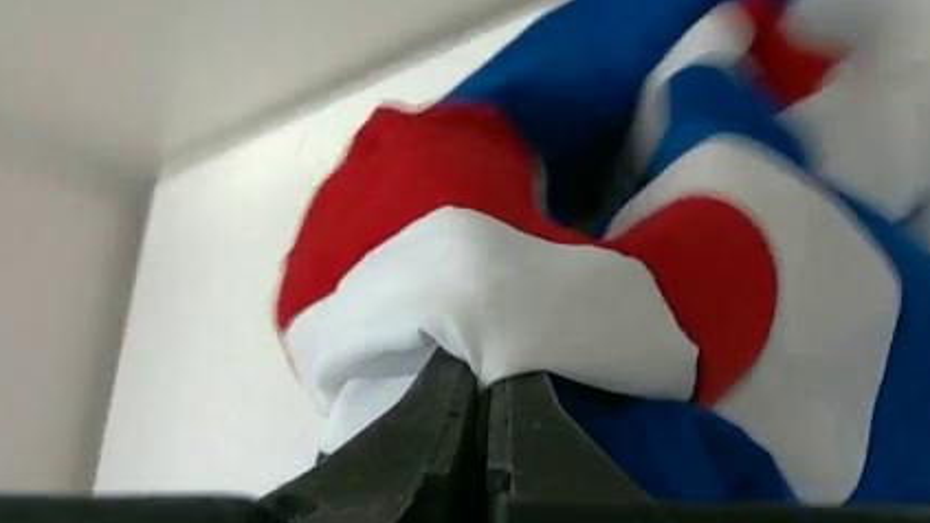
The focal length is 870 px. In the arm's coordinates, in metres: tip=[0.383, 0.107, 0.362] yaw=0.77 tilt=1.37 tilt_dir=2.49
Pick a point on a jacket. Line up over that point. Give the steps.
Jacket: at (537, 280)
Spot straight below the gripper: (491, 348)
Error right in the image: about 0.015 m
Error up in the image: about 0.006 m
Image right, in the arm's axes = (cos(yaw), sin(yaw)) = (cos(0.77), sin(0.77)) = (0.718, 0.696)
Image up, in the arm's axes = (-sin(yaw), cos(yaw)) = (-0.696, 0.718)
Move = error right * image right + error up * image up = 0.015 * (0.718, 0.696) + 0.006 * (-0.696, 0.718) = (0.007, 0.015) m
New position = tip + move = (0.383, 0.107) + (0.007, 0.015) = (0.390, 0.122) m
Distance to move = sqrt(0.007^2 + 0.015^2) = 0.017 m
Lined up to begin with (within 0.02 m)? 0.017 < 0.02, so yes
